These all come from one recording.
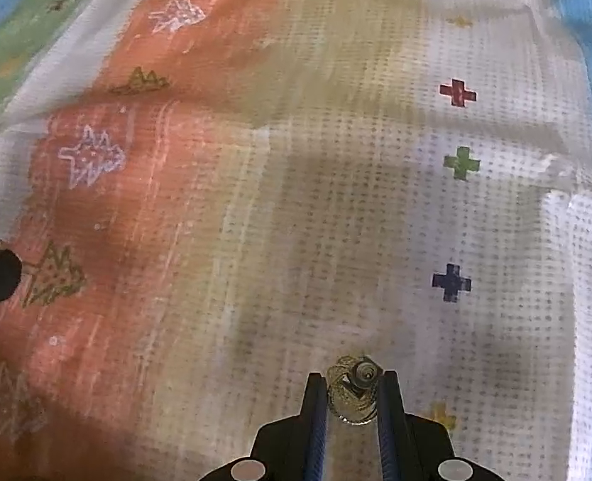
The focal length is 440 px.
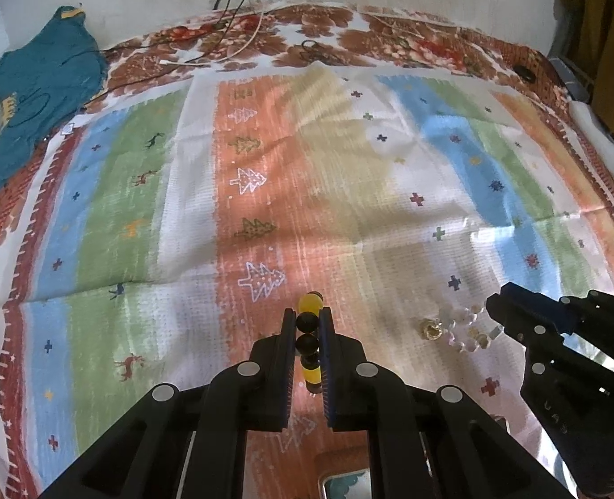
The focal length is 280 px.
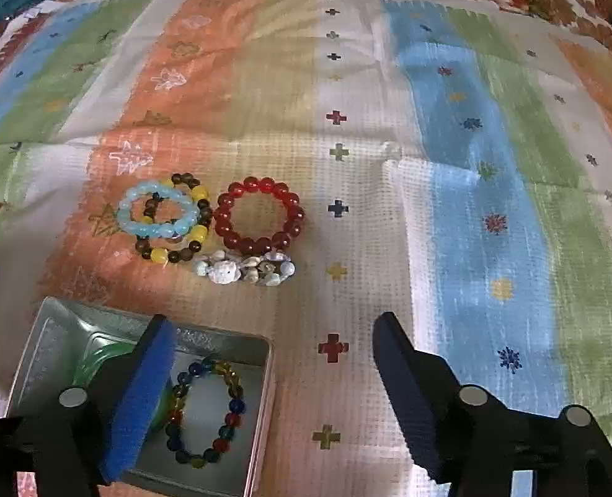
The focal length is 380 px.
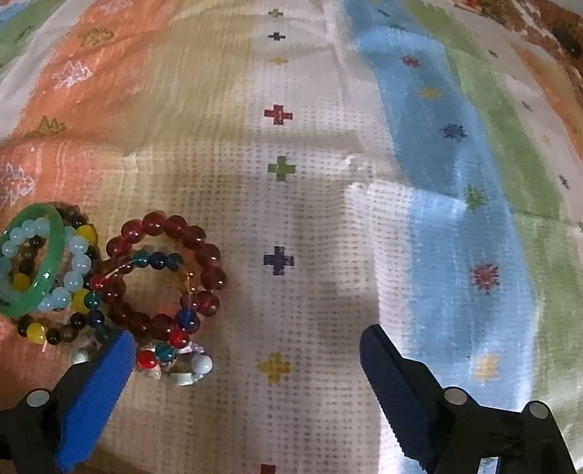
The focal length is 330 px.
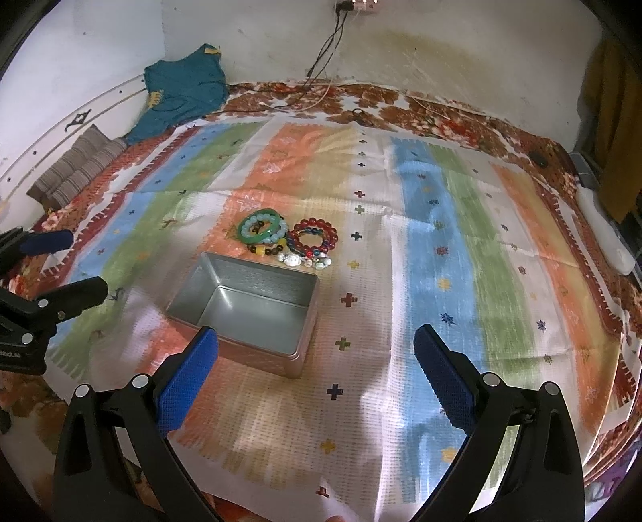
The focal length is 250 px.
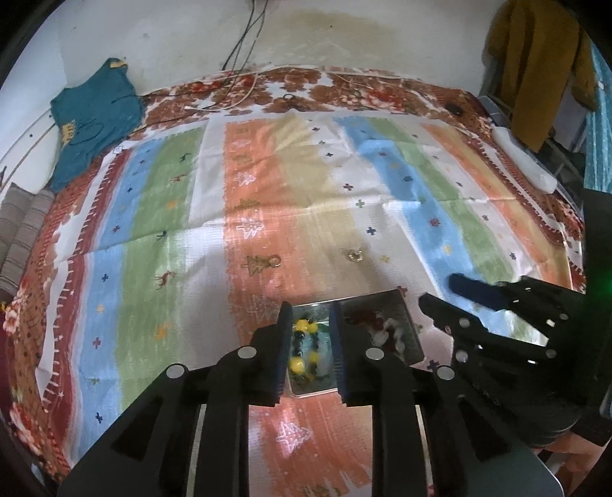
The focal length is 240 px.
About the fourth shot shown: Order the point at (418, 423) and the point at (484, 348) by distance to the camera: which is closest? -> The point at (418, 423).
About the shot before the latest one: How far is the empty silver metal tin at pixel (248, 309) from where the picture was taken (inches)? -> 11.4in.
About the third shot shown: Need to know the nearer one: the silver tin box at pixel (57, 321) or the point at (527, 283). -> The silver tin box at pixel (57, 321).
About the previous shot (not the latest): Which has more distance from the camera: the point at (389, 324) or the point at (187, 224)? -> The point at (187, 224).
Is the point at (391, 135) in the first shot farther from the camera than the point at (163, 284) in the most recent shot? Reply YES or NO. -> NO.
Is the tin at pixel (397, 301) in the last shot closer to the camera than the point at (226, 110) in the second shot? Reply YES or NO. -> YES.
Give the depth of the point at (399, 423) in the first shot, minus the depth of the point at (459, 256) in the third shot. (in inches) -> -7.9in.
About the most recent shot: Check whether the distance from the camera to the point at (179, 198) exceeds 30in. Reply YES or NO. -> NO.
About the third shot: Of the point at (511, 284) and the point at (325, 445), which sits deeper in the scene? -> The point at (511, 284).
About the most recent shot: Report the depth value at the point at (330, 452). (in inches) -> 7.3in.
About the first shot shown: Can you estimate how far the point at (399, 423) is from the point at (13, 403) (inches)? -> 7.2in.
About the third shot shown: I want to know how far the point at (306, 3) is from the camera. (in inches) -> 18.8in.
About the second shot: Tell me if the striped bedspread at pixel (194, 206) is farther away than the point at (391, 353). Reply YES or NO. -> YES.
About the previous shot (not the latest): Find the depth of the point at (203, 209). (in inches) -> 16.0in.
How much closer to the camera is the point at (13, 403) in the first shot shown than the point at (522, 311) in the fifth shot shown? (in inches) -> 4.9in.
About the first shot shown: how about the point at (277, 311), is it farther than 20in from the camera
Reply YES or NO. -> NO.
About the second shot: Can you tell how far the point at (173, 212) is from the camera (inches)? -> 11.2in.
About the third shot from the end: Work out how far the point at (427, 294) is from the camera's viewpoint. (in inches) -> 7.1in.
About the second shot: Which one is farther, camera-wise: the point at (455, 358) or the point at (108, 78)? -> The point at (108, 78).
